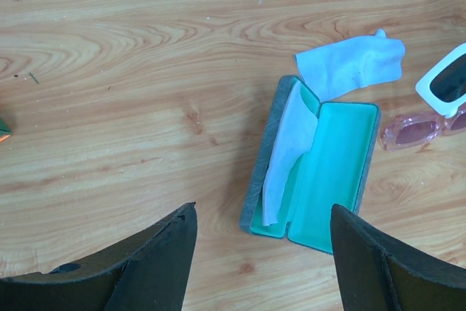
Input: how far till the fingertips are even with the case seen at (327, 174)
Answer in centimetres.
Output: It's 12.6 cm.
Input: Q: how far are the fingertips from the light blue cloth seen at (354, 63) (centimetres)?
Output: About 27.5 cm.
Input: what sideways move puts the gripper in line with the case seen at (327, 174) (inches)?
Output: 2.7 in to the right, roughly.
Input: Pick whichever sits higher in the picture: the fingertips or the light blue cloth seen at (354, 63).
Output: The light blue cloth seen at (354, 63) is higher in the picture.
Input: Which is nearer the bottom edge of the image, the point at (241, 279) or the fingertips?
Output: The point at (241, 279) is closer to the bottom edge than the fingertips.
